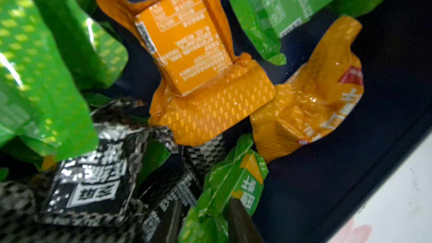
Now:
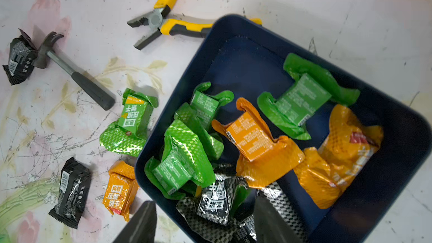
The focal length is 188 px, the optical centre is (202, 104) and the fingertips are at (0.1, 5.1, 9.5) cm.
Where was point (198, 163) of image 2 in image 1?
[42, 93]
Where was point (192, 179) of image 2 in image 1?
[23, 139]
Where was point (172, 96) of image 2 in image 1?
out of view
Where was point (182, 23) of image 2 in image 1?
out of view
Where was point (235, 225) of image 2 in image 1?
[139, 216]
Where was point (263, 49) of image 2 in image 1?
out of view
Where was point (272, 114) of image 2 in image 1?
[237, 5]
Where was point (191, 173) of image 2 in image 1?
[15, 123]
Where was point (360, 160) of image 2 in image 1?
[346, 108]
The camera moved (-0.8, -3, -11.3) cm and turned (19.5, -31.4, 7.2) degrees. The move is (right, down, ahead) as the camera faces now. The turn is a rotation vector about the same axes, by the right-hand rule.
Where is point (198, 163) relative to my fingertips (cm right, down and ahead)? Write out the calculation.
Match in image 1: (42, 93)
Lens distortion: small
With the camera's turn undone = (42, 93) rotated by (-19.5, 31.4, -7.2) degrees = (173, 166)
Disparity in x = 173 - 198 = -25 px
Pixels from centre = 173 - 202 = -29 px
Depth = (focal length · move right - pixels from centre · move ahead) / disparity = (188 · (-0.8) - (-29) · (-11.3)) / (-25) = (-150.4 - 327.7) / (-25) = -478.1 / (-25) = 19.1 cm
Right of the camera ≈ -0.4 cm
Down from the camera ≈ 5.6 cm
From the fingertips = (right, down, depth) - fingertips = (-0.4, 5.6, 19.1) - (0.1, 5.1, 9.5) = (-0.5, 0.5, 9.6) cm
Between the fingers? no
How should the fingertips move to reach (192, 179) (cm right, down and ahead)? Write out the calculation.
Match in image 1: (23, 139)
Lens distortion: small
With the camera's turn undone = (23, 139) rotated by (-19.5, 31.4, -7.2) degrees = (159, 207)
Disparity in x = 159 - 192 = -33 px
Pixels from centre = 159 - 202 = -43 px
Depth = (focal length · move right - pixels from centre · move ahead) / disparity = (188 · (-0.8) - (-43) · (-11.3)) / (-33) = (-150.4 - 485.9) / (-33) = -636.3 / (-33) = 19.3 cm
Right of the camera ≈ -1.0 cm
Down from the camera ≈ 7.3 cm
From the fingertips = (right, down, depth) - fingertips = (-1.0, 7.3, 19.3) - (0.1, 5.1, 9.5) = (-1.1, 2.2, 9.8) cm
Between the fingers? no
